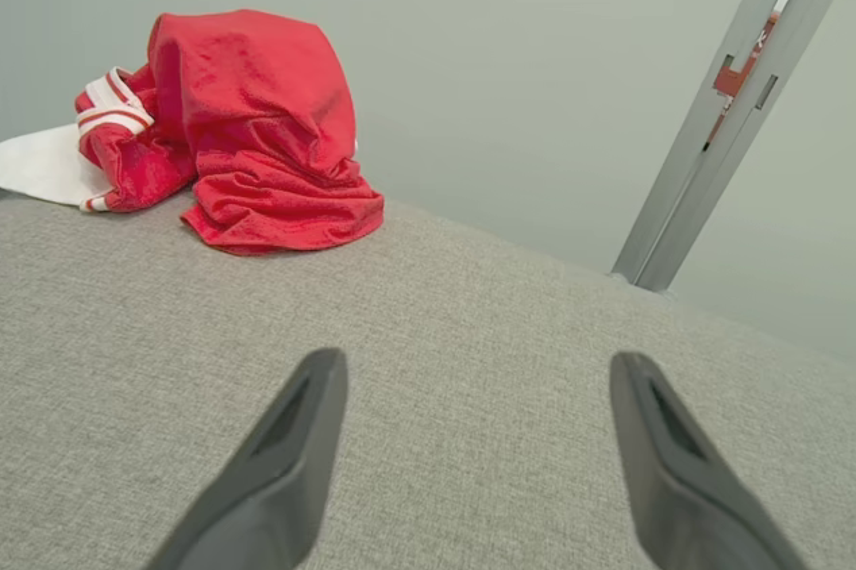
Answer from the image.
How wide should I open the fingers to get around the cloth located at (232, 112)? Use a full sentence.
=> The span of the cloth located at (232, 112) from edge to edge is 15.2cm.
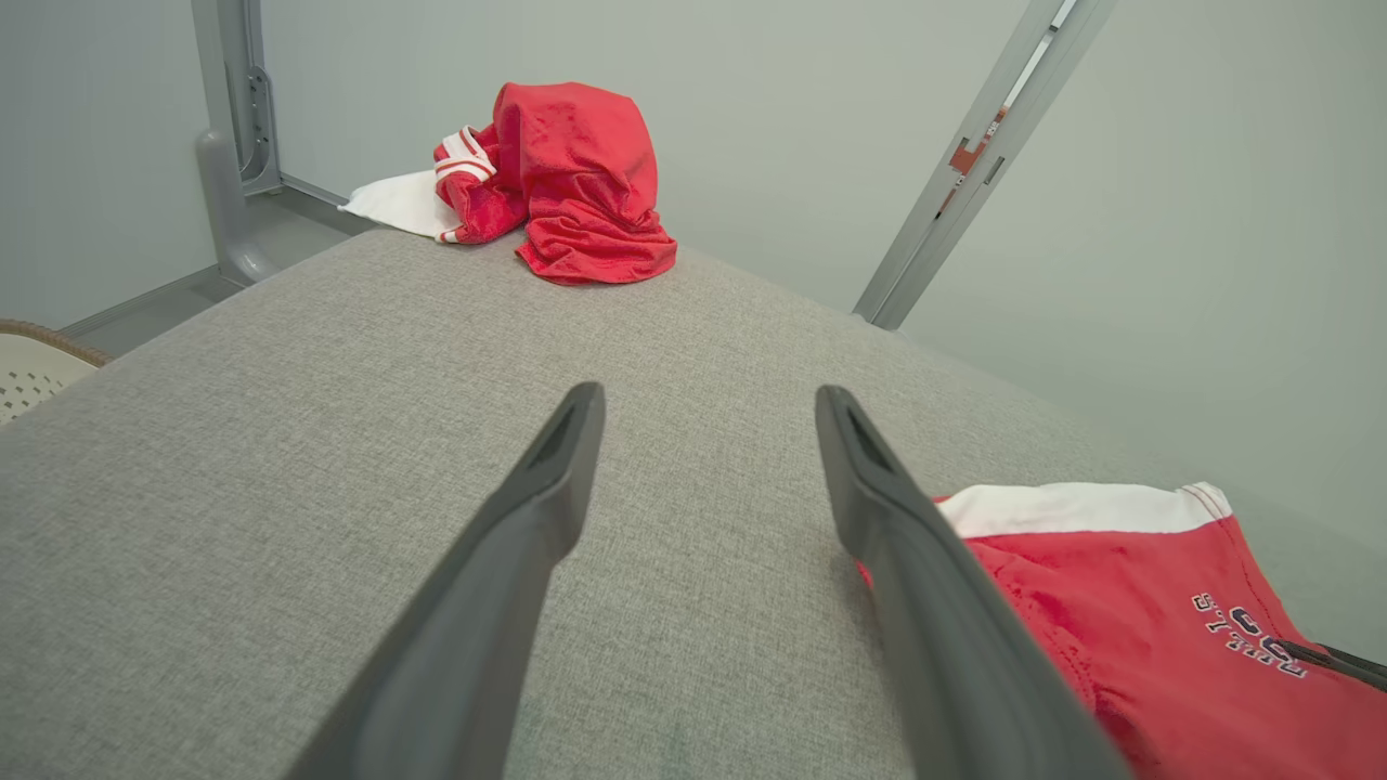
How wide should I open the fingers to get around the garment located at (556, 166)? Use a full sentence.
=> The span of the garment located at (556, 166) from edge to edge is 15.3cm.
